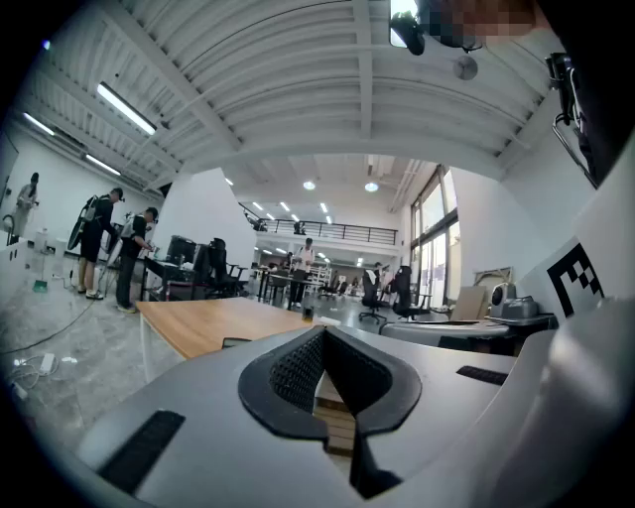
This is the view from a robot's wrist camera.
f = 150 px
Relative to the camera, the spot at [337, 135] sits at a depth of 1.55m.
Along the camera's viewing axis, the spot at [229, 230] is 4.32m out.
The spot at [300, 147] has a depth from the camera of 1.73m.
